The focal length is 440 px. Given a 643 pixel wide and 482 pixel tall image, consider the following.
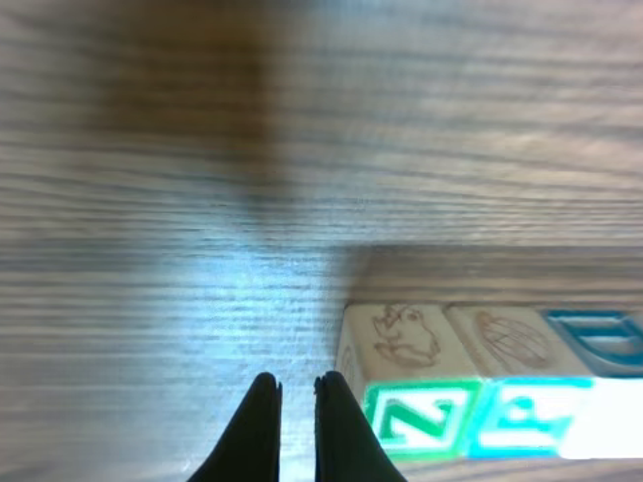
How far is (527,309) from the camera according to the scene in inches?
5.55

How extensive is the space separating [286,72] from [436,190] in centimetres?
5.0

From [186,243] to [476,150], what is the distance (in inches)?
3.15

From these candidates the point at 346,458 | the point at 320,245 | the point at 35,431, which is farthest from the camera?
the point at 35,431

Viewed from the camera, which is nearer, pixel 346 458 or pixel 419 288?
pixel 346 458

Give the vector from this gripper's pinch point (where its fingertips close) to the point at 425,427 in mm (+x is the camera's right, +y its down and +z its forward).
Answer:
(34, 14, 17)

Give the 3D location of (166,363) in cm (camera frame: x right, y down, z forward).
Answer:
(-5.0, 3.9, 13.6)

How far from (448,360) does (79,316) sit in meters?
0.104

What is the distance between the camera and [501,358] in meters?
0.119

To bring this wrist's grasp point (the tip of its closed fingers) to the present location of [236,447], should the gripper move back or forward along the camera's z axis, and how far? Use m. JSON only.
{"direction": "back", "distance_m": 0.033}

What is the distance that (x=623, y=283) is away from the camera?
0.469 ft

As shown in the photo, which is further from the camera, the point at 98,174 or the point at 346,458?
the point at 98,174

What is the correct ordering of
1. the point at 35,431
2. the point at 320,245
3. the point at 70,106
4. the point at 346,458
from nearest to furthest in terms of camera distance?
the point at 346,458
the point at 70,106
the point at 320,245
the point at 35,431

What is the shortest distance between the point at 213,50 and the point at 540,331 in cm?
11.8

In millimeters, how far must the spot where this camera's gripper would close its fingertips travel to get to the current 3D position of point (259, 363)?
48

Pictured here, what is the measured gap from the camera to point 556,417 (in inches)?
4.72

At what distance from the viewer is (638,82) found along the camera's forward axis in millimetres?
112

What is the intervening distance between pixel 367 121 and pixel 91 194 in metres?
0.072

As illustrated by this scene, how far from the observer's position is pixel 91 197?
10.7cm

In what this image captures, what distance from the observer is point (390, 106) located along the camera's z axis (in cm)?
10.6

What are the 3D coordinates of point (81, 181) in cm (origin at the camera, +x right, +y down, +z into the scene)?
(-6.0, -1.5, 10.4)

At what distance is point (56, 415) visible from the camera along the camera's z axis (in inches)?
5.52

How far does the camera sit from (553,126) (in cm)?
11.4

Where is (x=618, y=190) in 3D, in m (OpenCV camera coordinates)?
(0.082, -0.014, 0.126)

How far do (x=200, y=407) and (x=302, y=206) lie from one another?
0.082 metres

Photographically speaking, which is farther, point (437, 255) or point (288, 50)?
point (437, 255)

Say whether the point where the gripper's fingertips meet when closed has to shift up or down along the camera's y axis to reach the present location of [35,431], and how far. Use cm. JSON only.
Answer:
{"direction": "down", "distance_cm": 3.2}
